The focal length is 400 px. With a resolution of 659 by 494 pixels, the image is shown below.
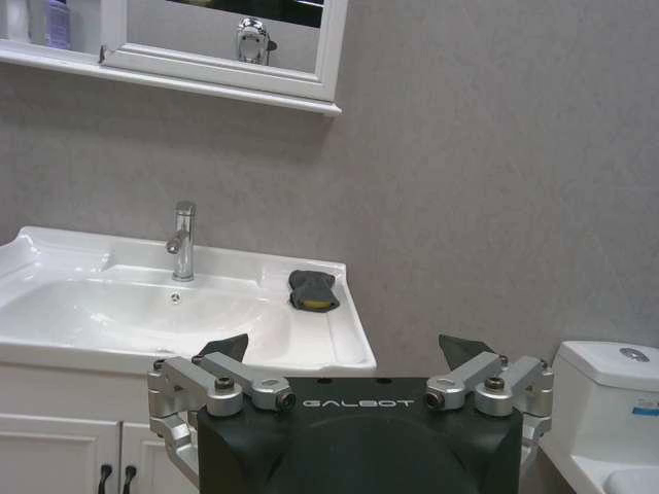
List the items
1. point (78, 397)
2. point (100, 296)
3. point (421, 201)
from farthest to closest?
point (421, 201) → point (100, 296) → point (78, 397)

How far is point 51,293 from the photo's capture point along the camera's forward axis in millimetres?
806

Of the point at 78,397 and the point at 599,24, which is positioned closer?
the point at 78,397

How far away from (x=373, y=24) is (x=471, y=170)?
408 millimetres

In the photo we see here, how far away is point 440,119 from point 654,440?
96.6 cm

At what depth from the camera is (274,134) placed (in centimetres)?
93.4

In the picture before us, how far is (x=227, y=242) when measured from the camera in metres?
1.002

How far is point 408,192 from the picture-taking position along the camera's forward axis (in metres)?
0.995

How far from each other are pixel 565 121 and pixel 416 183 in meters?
0.388

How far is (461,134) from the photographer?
0.958 meters

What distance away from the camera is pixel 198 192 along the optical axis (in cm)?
95.9

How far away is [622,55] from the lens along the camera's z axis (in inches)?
36.45

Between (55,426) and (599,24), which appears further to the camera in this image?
(599,24)

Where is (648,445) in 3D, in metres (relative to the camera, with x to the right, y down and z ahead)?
(0.819, 0.493, 1.003)

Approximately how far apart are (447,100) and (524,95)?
0.186m

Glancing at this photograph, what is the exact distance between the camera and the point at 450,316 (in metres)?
1.100

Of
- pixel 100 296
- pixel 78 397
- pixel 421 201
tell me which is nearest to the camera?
pixel 78 397

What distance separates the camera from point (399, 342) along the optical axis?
111.8cm

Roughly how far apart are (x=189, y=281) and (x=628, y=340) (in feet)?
3.985

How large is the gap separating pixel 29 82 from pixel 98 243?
37.3 centimetres

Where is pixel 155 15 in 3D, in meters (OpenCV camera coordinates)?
(-0.334, -0.468, 0.795)

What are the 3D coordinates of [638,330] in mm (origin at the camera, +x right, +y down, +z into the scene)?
(897, 231, 1128)

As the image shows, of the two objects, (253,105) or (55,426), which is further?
(253,105)
